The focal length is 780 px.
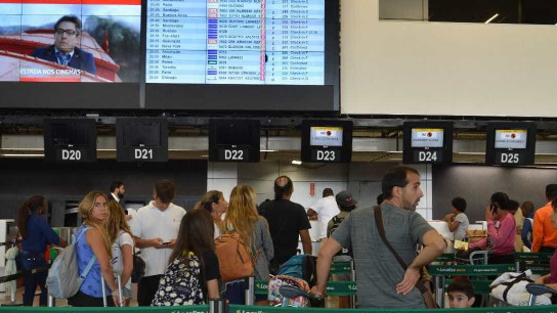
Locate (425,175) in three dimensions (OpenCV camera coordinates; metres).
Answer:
(2.80, 0.36, 14.86)

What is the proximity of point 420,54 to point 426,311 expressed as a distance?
6.97 metres

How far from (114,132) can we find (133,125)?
359 cm

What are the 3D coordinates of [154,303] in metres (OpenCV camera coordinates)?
(-0.66, 0.78, 4.15)

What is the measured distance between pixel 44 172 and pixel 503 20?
29.8 feet

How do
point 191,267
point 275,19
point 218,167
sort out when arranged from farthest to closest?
point 218,167
point 275,19
point 191,267

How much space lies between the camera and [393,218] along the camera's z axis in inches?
151

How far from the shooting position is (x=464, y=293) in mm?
5203

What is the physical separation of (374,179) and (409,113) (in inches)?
236

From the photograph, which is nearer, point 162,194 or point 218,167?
point 162,194

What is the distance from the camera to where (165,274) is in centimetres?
420

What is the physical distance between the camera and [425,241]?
3652 millimetres

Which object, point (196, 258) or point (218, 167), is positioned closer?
point (196, 258)

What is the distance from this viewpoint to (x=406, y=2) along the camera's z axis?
10.7 m

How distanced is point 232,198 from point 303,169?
10.3 metres

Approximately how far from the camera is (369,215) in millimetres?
3914

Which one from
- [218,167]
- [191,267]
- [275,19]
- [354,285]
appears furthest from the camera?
[218,167]

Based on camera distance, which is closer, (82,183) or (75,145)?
(75,145)

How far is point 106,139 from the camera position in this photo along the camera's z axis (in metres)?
13.0

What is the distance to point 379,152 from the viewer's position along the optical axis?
44.5ft

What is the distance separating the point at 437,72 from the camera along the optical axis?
33.8ft

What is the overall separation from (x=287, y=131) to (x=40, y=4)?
4791 millimetres

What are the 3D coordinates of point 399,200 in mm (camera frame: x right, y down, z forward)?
(606, 223, 3897)
